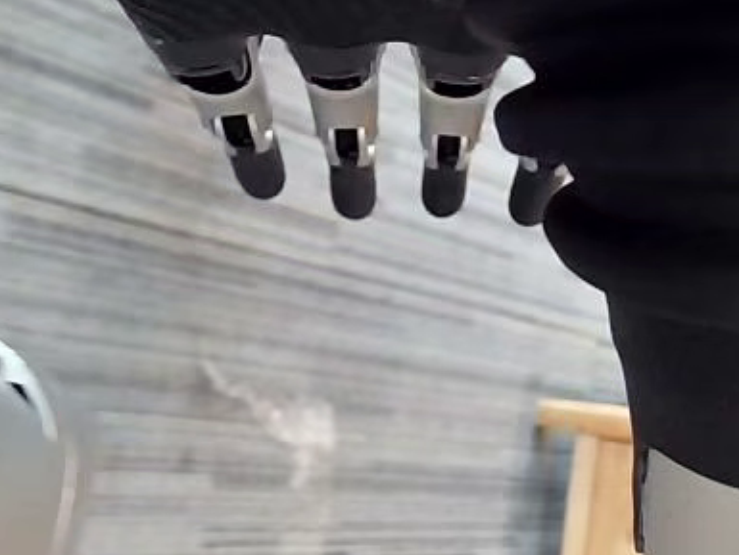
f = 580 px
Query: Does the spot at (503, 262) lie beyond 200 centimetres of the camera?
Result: No
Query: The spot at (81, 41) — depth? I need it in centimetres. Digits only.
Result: 54.7
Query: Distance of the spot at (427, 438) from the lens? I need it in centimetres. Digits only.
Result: 71.0
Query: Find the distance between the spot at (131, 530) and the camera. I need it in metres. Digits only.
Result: 0.532
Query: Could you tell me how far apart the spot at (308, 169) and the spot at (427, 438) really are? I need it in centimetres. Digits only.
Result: 35.4
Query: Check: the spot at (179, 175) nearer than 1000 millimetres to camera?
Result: Yes
